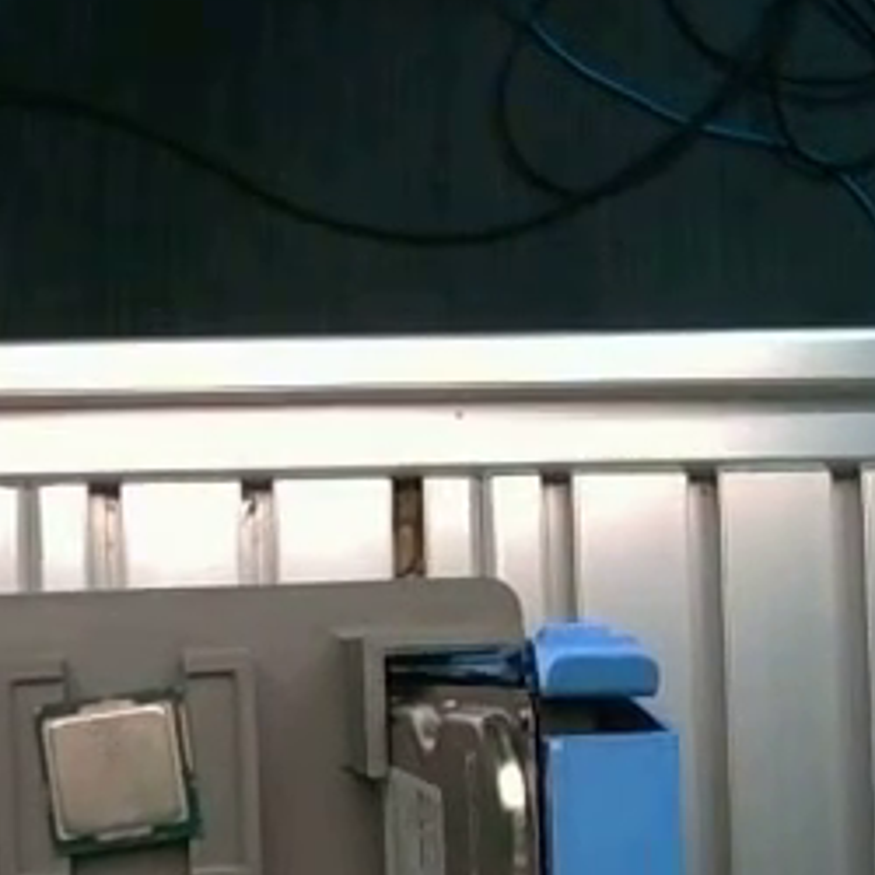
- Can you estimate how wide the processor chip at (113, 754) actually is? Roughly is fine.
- 0.04 metres
